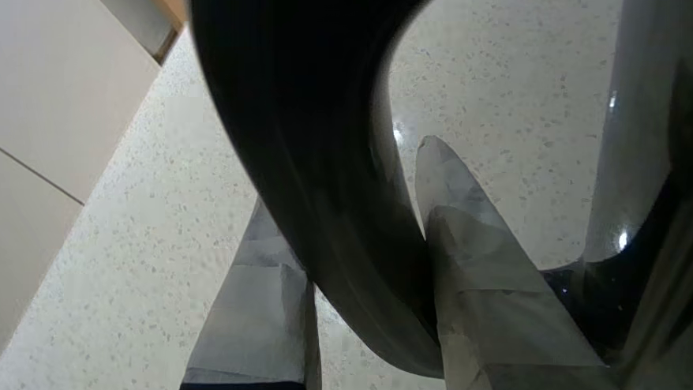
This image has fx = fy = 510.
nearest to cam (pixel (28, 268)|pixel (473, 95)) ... pixel (473, 95)
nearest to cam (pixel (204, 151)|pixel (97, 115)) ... pixel (204, 151)
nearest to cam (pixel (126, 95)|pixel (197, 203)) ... pixel (197, 203)
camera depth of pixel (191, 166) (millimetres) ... 387
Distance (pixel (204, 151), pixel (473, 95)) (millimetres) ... 203
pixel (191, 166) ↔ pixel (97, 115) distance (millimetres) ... 1442
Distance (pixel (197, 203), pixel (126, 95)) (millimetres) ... 1551
